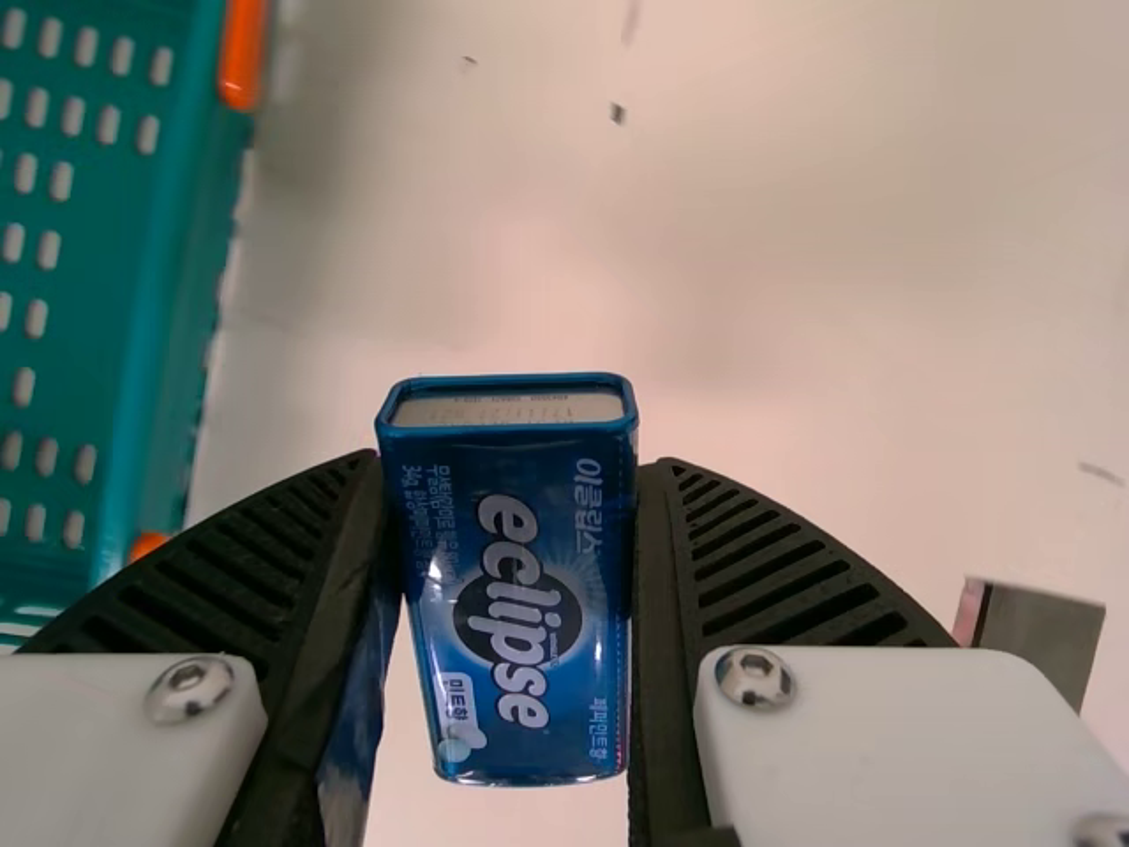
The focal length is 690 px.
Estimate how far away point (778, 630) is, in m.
0.08
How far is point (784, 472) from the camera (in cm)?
27.8
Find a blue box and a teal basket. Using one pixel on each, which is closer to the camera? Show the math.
Blue box: at (507, 468), depth ≈ 10.6 cm
Teal basket: at (124, 145), depth ≈ 24.0 cm
Comparison: 10.6 < 24.0
Closer: blue box
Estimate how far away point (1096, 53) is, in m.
0.28
